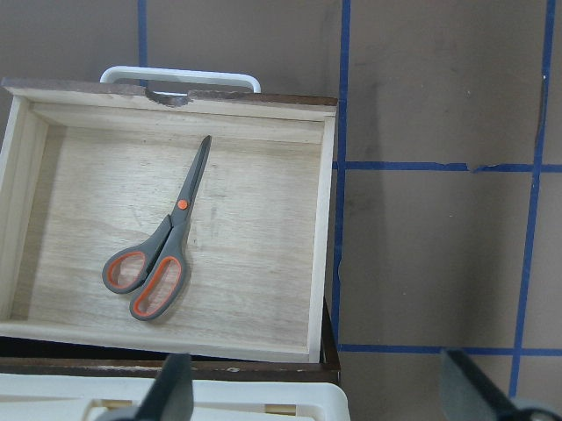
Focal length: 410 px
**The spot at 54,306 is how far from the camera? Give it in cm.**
That's 41.1 cm.

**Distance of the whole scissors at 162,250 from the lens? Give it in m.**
Roughly 0.410 m.

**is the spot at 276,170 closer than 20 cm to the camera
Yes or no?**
No

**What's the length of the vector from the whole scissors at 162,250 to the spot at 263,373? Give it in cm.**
They're about 16.5 cm apart.

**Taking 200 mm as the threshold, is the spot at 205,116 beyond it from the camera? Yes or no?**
Yes

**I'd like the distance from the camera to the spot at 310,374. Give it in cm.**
I'd say 32.0 cm.

